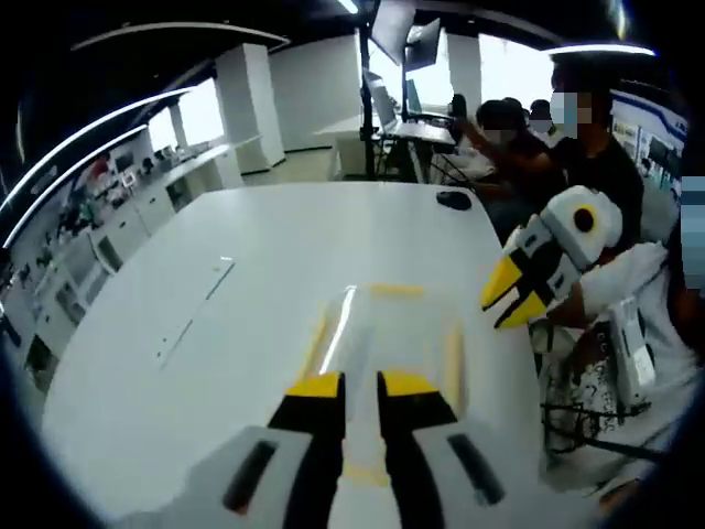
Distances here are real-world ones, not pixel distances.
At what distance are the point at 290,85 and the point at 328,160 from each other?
1966 mm

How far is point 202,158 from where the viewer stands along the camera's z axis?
8.187 feet

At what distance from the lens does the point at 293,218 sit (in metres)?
0.583

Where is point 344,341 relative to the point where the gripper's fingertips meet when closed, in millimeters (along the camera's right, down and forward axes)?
(-14, 54, 176)

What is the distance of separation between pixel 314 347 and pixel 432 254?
0.882 feet

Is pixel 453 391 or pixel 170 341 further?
pixel 170 341

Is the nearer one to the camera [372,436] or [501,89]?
[372,436]

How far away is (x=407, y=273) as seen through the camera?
38.8 centimetres

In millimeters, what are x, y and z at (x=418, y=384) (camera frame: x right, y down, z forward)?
(24, 48, 81)

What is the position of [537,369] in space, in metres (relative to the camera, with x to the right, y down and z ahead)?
(0.245, 0.145, 0.219)

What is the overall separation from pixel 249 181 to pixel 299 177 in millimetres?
1007

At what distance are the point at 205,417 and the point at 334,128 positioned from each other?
7.869 feet

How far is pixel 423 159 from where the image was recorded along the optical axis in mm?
1980

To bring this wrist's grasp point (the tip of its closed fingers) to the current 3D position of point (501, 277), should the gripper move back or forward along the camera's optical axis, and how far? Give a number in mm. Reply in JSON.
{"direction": "forward", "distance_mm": 45}

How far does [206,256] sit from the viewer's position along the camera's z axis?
499 millimetres

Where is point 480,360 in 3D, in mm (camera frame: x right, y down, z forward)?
(159, 125, 249)

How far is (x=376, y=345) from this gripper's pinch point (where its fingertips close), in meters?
0.178

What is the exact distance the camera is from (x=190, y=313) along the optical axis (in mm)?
356

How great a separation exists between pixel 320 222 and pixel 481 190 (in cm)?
85.0

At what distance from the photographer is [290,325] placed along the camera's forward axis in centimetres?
32.7

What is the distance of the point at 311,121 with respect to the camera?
3904 millimetres

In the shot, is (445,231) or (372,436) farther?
(445,231)

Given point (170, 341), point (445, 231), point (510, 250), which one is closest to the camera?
point (510, 250)

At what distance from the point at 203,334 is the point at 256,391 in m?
0.156

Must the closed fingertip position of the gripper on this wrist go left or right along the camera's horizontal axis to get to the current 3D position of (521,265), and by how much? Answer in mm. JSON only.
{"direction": "right", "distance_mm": 147}

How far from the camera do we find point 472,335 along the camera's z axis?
0.280m

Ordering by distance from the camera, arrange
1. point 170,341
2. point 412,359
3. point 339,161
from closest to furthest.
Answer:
1. point 412,359
2. point 170,341
3. point 339,161
